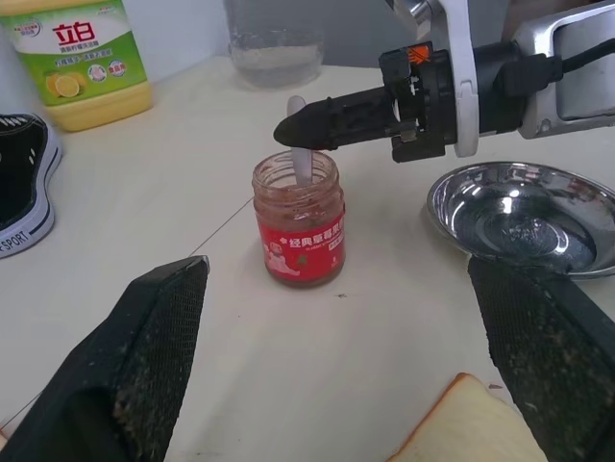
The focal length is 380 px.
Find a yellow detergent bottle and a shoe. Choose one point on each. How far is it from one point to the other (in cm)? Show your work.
Yellow detergent bottle: pixel (75, 45), depth: about 47.7 cm
Shoe: pixel (31, 151), depth: about 39.1 cm
Gap across the image: about 15.5 cm
Depth gap = 47.7 - 39.1 = 8.6 cm
Straight-line distance = sqrt(gap across the image^2 + depth gap^2) = sqrt(15.5^2 + 8.6^2) = 17.7 cm
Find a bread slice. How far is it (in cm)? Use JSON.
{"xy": [471, 425], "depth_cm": 18.4}
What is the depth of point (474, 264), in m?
0.103
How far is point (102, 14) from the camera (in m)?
0.484
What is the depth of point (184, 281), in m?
0.085
